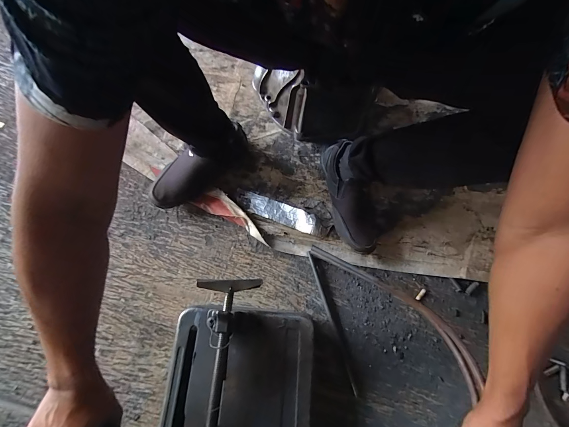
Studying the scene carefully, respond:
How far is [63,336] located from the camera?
293 mm

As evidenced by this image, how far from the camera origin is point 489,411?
0.327 m

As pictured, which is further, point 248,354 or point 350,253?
point 350,253

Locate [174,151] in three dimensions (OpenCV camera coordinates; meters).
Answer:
(-0.287, -0.162, 0.692)

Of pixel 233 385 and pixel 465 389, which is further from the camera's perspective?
pixel 465 389

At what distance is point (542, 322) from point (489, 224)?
444mm

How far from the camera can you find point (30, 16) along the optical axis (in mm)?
175

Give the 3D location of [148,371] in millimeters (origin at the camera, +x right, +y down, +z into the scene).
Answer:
(-265, 308, 517)

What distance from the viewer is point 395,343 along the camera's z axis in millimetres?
557

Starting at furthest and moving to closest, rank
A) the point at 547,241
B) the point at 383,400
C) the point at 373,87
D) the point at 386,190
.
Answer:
1. the point at 386,190
2. the point at 373,87
3. the point at 383,400
4. the point at 547,241

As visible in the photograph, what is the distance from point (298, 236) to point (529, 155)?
0.426 meters

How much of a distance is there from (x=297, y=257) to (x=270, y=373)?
0.234 m

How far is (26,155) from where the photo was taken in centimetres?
23.4

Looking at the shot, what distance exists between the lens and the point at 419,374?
541 millimetres

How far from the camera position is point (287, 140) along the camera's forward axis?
707 millimetres

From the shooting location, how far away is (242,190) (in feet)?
2.137

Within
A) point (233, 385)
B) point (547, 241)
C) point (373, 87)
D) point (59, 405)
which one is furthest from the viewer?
point (373, 87)

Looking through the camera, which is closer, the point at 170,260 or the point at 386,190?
the point at 170,260

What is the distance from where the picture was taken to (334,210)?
61.5cm

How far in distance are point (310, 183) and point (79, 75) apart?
0.522m

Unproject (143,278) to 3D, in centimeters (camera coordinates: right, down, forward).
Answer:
(-30.7, 14.1, 57.6)

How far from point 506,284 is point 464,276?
33.6 cm

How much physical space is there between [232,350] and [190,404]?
0.104m
